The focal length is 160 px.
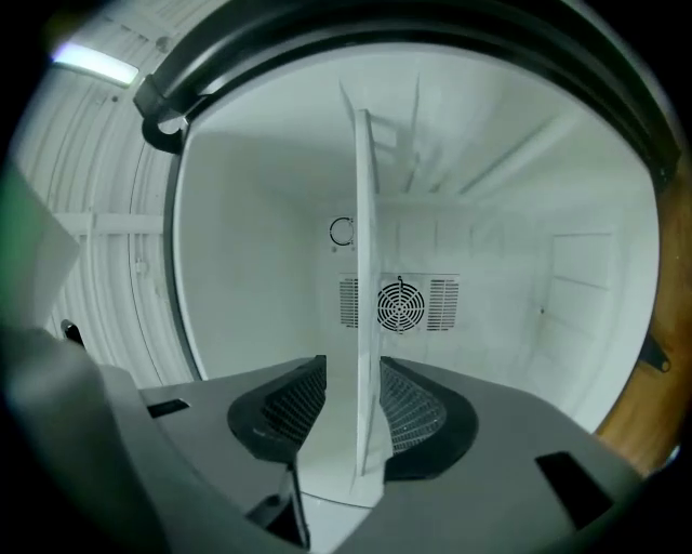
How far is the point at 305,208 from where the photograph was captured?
23.6 centimetres

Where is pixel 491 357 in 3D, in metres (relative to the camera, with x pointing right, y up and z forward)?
(0.266, -0.150, 0.227)

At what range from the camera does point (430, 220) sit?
0.225 meters

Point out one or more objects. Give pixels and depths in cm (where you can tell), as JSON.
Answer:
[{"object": "round fan grille", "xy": [400, 305], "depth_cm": 24.9}, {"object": "white shelf", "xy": [364, 324]}]

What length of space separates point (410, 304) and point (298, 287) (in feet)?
0.575

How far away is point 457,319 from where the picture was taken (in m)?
0.238

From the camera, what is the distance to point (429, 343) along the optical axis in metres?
0.252

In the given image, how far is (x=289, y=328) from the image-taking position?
0.700 ft

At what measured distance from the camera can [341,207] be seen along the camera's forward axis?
243 mm

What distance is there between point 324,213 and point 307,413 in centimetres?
25.4

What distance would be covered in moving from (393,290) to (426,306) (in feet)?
0.203

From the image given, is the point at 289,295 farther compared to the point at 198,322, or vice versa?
the point at 289,295

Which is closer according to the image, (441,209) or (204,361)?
(204,361)

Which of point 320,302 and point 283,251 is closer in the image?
point 283,251

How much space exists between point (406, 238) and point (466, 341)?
0.682ft

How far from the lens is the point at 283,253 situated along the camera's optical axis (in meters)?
0.205

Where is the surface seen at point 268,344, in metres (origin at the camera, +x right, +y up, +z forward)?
(-0.093, -0.079, 0.172)

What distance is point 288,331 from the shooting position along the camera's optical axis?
8.29 inches
